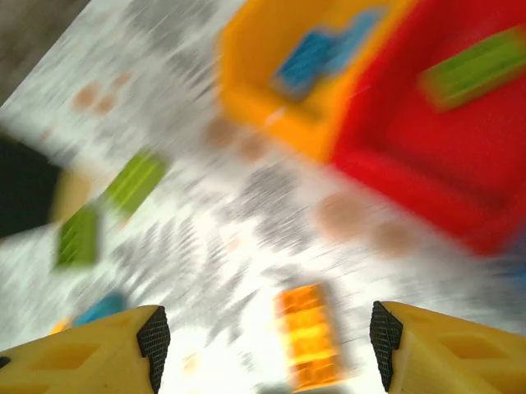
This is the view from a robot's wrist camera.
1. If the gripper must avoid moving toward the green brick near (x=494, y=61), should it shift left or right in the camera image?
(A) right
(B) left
(B) left
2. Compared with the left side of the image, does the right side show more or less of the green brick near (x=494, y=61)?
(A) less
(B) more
(B) more
